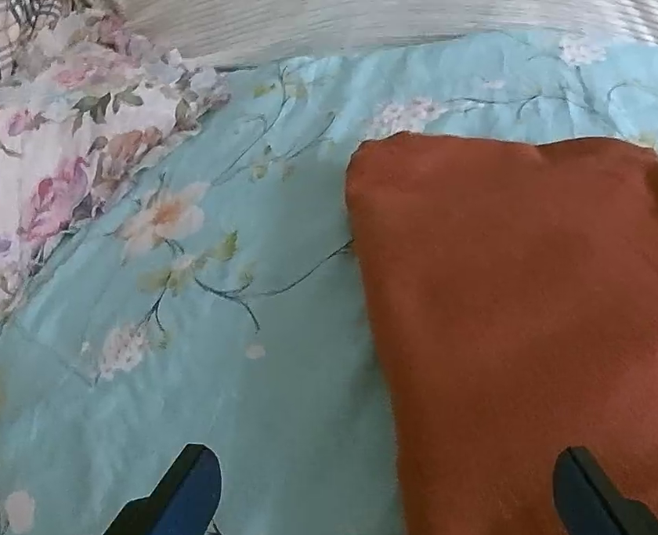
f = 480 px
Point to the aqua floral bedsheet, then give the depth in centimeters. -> [256, 389], 27.3cm
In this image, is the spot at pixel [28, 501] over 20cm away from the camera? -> Yes
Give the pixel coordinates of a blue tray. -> Not in frame
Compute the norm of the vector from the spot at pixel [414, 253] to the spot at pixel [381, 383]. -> 7.8cm
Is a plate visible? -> No
